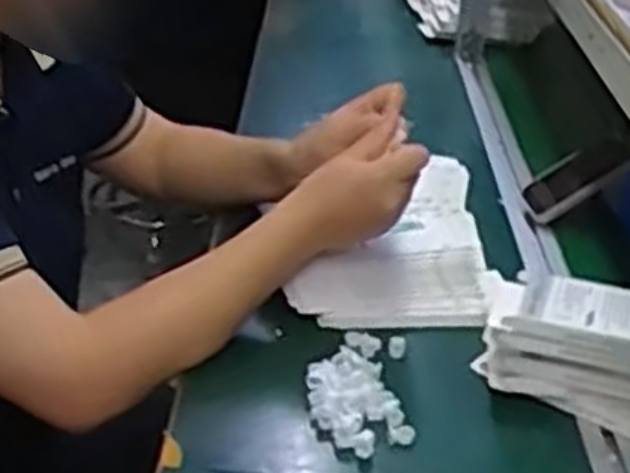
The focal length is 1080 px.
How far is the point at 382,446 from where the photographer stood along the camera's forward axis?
0.74 metres

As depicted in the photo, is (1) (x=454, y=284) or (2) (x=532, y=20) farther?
(2) (x=532, y=20)

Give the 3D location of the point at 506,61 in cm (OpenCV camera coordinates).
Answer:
(28.3, -25.7, 162.0)

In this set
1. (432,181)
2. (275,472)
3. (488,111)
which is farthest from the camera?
(488,111)

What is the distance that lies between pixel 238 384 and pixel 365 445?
11.8 centimetres

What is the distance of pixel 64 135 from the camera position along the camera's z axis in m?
0.97

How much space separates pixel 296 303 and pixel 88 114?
10.48 inches

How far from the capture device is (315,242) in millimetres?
869

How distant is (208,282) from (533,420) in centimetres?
26.8

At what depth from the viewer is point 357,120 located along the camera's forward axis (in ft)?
3.05

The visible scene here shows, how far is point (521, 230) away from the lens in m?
1.12

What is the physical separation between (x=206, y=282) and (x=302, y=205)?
98 millimetres

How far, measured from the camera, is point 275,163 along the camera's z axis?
1.00m

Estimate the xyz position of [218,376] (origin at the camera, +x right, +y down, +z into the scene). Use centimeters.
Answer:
(-7.3, 10.7, 81.3)

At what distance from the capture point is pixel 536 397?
79.8cm

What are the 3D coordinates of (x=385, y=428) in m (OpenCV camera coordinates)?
(0.050, 0.136, 0.752)

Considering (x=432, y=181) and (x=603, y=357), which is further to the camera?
(x=432, y=181)

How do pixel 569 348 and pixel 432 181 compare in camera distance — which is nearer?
pixel 569 348

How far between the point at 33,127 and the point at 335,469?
42.4cm

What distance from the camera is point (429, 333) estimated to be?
2.901 ft

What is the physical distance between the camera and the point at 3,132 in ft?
3.00

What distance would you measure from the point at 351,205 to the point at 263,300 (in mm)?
104

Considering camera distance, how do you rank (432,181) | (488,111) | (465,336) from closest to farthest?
(465,336) < (432,181) < (488,111)
